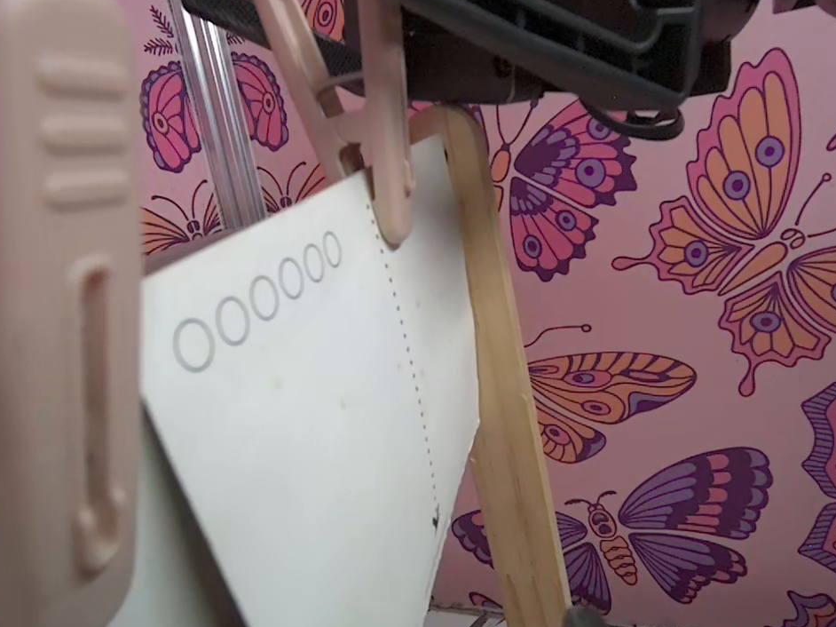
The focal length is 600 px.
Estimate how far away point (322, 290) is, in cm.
11.0
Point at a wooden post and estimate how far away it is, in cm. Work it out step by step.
Location: (508, 468)
Edge pixels: (475, 481), (544, 468)
Span in pixels = √((544 − 475)² + (481 − 468)²) = 70 px
Real span ≈ 2.6 cm
Depth = focal length × real span / span in pixels = 600 × 2.6 / 70 = 22.3 cm
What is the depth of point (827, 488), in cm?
51.9
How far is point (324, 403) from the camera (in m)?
0.105
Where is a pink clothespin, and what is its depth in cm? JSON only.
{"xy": [372, 127], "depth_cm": 13.4}
